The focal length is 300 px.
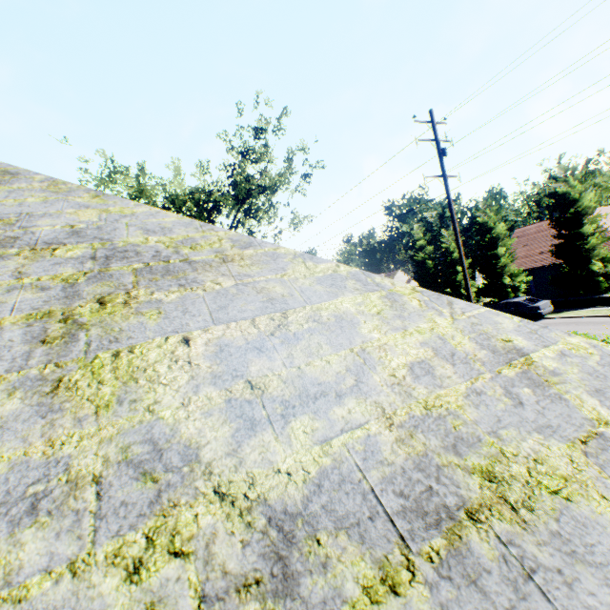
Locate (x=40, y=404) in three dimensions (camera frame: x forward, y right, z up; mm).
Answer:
(1020, -884, -333)

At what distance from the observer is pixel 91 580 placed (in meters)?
0.68

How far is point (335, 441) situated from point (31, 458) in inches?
35.4

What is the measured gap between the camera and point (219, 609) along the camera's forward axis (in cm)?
67

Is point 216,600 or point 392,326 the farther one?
point 392,326

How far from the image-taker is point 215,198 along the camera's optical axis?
26.8 m

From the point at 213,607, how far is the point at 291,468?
1.13 ft

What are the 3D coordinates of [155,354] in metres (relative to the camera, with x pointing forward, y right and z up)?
(1.25, -0.61, -0.20)

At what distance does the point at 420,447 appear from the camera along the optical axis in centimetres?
102

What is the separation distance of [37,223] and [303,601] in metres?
2.64

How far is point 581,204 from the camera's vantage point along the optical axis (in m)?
22.2

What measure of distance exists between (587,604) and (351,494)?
1.93 ft

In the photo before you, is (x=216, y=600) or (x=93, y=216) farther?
(x=93, y=216)

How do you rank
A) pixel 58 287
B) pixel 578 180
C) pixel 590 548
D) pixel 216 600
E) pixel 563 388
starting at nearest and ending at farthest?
pixel 216 600
pixel 590 548
pixel 563 388
pixel 58 287
pixel 578 180

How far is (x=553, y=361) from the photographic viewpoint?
1.43m

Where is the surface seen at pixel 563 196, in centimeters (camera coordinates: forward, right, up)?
(2269, 1925, 805)

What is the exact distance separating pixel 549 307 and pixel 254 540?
27.2 meters

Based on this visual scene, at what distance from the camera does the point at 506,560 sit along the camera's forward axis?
0.79 meters

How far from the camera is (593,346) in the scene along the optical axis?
156 centimetres

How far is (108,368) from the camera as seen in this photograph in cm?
117

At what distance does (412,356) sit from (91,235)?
84.2 inches

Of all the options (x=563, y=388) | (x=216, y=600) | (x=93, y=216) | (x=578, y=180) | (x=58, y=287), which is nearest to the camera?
(x=216, y=600)

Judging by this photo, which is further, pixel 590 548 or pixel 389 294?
pixel 389 294
